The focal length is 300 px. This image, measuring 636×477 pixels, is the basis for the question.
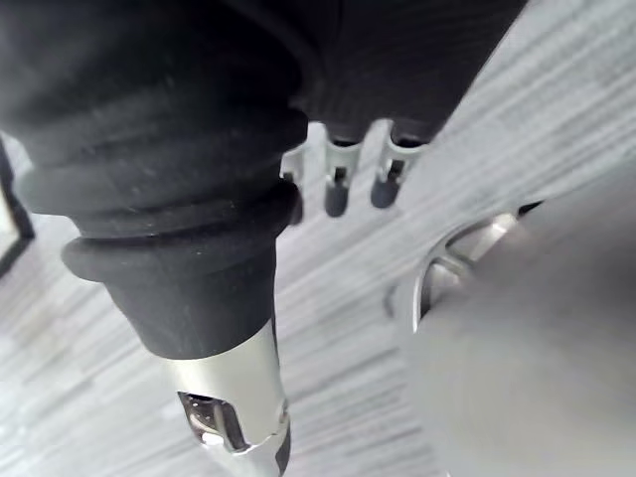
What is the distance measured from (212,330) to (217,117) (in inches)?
1.76

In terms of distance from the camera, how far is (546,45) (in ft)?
1.22

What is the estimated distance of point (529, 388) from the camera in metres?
0.11

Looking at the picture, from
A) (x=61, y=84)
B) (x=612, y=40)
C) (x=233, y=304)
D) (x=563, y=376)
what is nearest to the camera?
(x=61, y=84)

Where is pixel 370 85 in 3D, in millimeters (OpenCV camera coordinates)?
(15, -41, 76)

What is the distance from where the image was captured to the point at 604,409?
3.58 inches

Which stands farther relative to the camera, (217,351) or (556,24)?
(556,24)

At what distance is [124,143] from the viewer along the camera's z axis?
46mm

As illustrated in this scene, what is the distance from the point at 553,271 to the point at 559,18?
1.407 feet

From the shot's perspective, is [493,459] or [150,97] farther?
[493,459]

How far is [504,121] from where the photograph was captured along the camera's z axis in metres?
0.39

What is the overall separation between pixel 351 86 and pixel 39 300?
0.97 m

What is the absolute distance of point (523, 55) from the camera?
1.249 ft

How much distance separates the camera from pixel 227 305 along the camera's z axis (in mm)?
66

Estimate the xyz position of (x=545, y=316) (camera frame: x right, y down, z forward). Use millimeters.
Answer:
(94, 28, 121)

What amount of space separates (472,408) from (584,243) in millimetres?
85

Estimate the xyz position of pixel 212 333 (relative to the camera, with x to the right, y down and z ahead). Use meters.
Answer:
(-0.023, 0.019, 0.068)

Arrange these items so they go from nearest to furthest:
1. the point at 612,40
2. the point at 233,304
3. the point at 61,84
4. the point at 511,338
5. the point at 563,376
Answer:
the point at 61,84 → the point at 233,304 → the point at 563,376 → the point at 511,338 → the point at 612,40

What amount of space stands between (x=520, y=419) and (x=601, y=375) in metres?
0.03

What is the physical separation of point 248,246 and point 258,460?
0.06m

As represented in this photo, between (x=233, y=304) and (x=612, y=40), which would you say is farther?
(x=612, y=40)

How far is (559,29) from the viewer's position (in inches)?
14.42

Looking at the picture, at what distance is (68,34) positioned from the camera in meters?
0.04
